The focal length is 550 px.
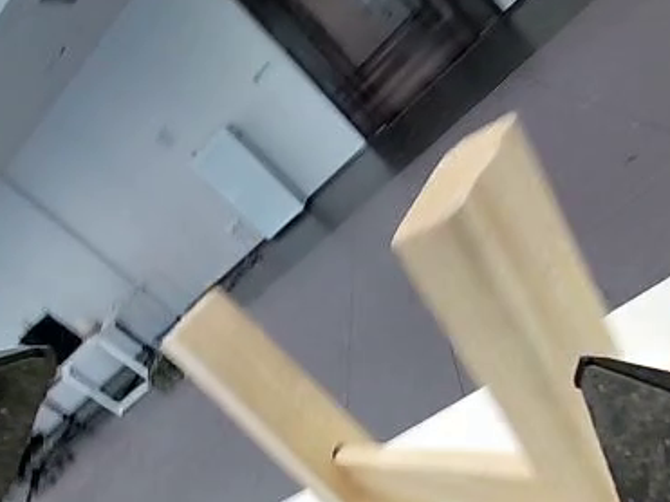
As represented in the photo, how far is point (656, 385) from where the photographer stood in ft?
0.251

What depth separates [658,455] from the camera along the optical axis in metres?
0.074

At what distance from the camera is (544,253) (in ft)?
0.457

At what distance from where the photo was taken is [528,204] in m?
0.141

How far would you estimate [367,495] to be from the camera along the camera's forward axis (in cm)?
23.6

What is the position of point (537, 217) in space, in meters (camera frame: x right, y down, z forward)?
(0.051, -0.008, 0.143)

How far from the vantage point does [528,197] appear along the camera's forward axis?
14.2 centimetres

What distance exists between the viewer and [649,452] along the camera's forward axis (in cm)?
7.6

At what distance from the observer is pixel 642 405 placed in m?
0.078

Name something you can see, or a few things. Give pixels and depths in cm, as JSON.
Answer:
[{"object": "tilted leg", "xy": [539, 327], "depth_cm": 12.4}]
